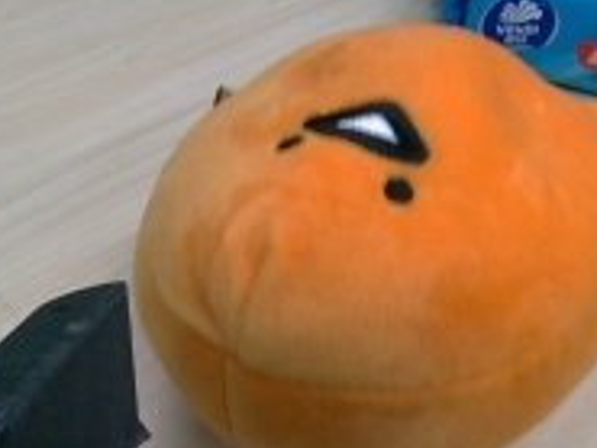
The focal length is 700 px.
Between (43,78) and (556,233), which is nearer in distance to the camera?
(556,233)

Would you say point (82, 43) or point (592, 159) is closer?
point (592, 159)

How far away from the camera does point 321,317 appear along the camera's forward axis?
5.16 inches

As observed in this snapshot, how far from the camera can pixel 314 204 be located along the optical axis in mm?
135

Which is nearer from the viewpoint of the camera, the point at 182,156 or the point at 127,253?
the point at 182,156

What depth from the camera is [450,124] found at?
147 mm

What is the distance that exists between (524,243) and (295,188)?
4.8 cm

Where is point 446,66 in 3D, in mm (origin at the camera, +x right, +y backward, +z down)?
(34, -161, -36)

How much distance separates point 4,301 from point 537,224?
6.96 inches

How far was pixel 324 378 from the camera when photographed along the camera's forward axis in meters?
0.133

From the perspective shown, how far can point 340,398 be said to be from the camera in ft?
0.442

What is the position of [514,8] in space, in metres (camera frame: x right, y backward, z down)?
(0.105, -0.342, -0.104)

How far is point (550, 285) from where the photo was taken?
0.142 meters

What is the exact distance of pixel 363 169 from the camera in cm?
13.9

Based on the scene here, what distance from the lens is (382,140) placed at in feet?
0.473

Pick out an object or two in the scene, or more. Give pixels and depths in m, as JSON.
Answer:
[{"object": "plush", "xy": [388, 243], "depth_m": 0.133}]

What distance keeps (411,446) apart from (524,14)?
0.264 meters

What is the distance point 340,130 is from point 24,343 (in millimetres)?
85
